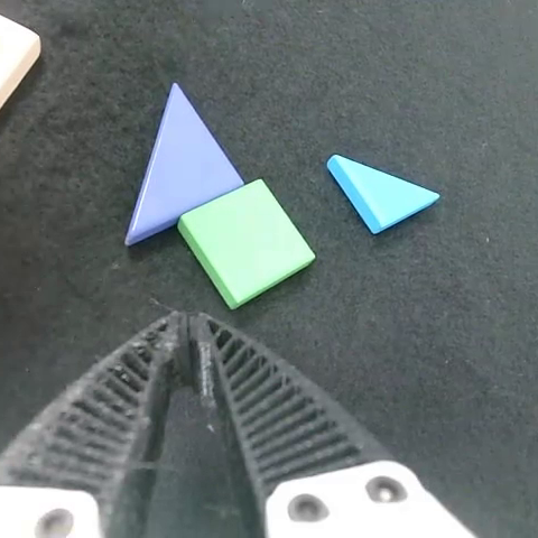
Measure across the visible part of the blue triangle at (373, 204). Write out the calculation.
Physical span ≈ 2.3 cm
Endpoints: (365, 225), (386, 172)
Apparent span = √((386 - 365)² + (225 - 172)²) = 57 px
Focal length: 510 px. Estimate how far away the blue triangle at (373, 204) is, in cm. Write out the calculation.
Depth = focal length · physical span / apparent span = 510 · 2.3 / 57 = 20.6 cm
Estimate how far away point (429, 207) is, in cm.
21.1
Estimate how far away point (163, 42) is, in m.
0.204
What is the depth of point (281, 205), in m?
0.192
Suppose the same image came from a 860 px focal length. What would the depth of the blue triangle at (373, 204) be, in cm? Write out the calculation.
Depth = focal length · physical span / apparent span = 860 · 2.3 / 57 = 34.7 cm
